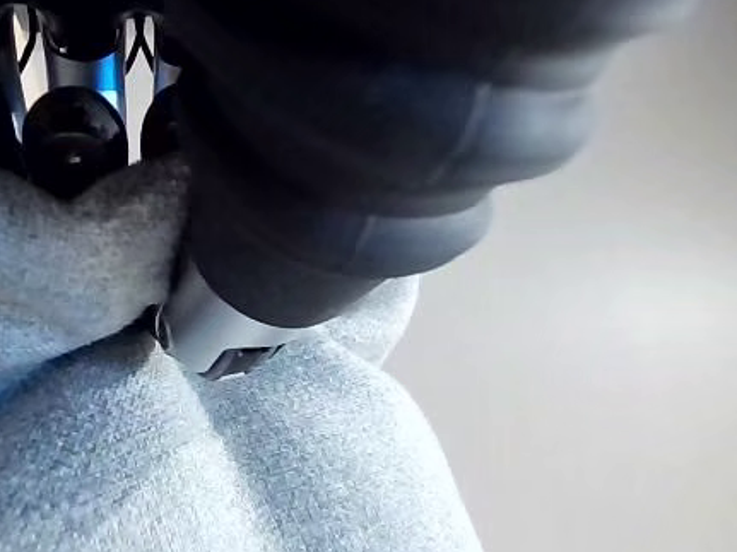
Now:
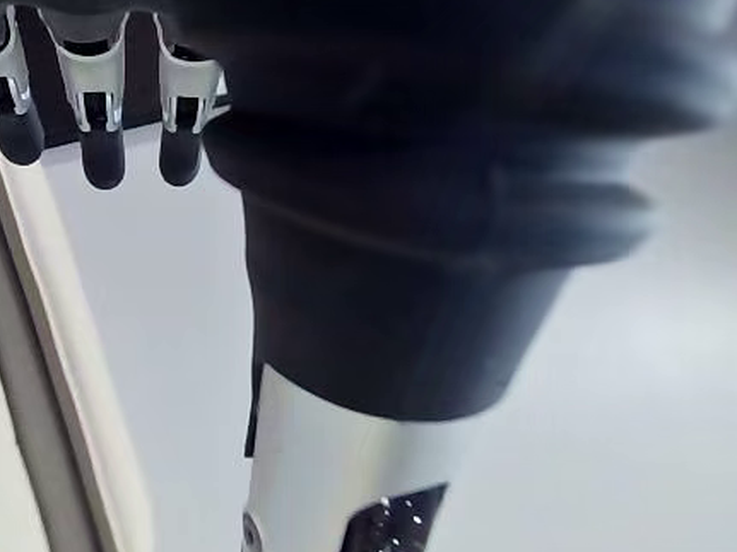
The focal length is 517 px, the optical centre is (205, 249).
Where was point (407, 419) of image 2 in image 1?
on the gripper
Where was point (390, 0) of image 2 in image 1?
on the gripper
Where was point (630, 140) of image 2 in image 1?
on the gripper
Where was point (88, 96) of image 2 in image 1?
on the gripper
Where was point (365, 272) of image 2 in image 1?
on the gripper
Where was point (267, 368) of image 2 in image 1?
on the gripper
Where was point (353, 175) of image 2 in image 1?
on the gripper
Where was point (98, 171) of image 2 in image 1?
on the gripper
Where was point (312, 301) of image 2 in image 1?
on the gripper
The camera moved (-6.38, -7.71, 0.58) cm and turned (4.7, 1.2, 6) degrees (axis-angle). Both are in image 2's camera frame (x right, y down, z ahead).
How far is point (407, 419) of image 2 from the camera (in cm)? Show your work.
Match in image 1: it moves with the camera, so can't triangulate
Depth by eye ~ 7.8 cm
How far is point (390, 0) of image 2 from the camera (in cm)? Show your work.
Match in image 1: it moves with the camera, so can't triangulate
Depth by eye ~ 5.1 cm
